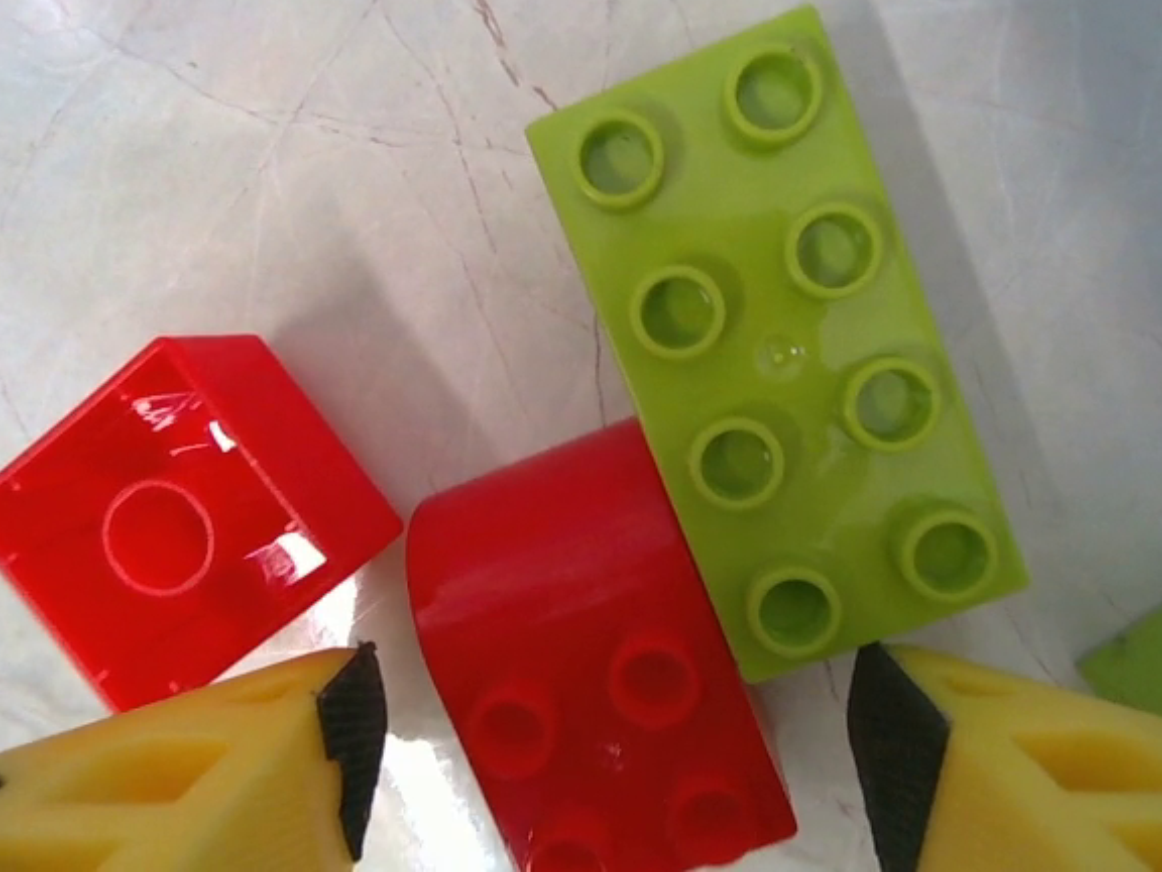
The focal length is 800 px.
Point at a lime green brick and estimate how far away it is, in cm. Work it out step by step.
Location: (715, 184)
Opposite edges: (668, 66), (886, 635)
Span in the image = √((886 − 668)² + (635 − 66)²) = 609 px
Real span ≈ 6.2 cm
Depth = focal length × real span / span in the image = 800 × 6.2 / 609 = 8.1 cm
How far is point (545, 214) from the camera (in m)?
0.099
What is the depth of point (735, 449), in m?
0.082
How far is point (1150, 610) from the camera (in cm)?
9.8
